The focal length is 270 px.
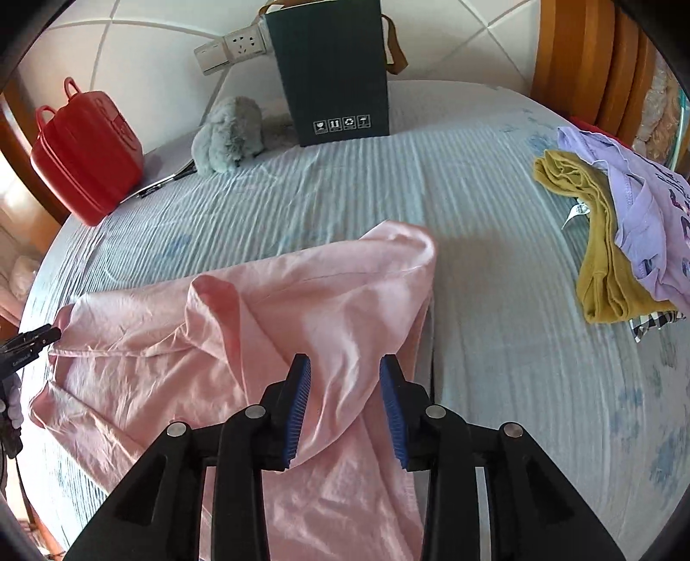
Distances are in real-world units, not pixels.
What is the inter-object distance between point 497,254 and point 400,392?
0.513ft

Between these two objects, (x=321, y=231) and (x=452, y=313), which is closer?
(x=452, y=313)

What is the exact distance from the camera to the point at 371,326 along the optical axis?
15.6 centimetres

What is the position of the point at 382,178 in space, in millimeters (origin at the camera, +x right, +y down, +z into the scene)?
(38, -112, 244)

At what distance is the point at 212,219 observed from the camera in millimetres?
257

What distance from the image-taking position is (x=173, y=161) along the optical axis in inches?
13.42

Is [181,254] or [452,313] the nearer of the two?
[452,313]

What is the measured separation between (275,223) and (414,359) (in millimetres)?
170

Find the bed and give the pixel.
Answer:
[496, 324]

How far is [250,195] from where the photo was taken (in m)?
0.263

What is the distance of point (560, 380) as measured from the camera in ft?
0.433

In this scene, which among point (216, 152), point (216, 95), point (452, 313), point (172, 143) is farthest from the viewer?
point (216, 95)

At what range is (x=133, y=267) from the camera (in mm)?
250

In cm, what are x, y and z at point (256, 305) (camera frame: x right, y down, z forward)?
(-6.2, 1.0, 18.1)

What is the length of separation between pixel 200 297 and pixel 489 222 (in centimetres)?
23.6

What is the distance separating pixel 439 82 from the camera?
377mm

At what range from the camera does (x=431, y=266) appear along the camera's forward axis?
0.163m

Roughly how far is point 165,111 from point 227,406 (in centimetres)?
78.1
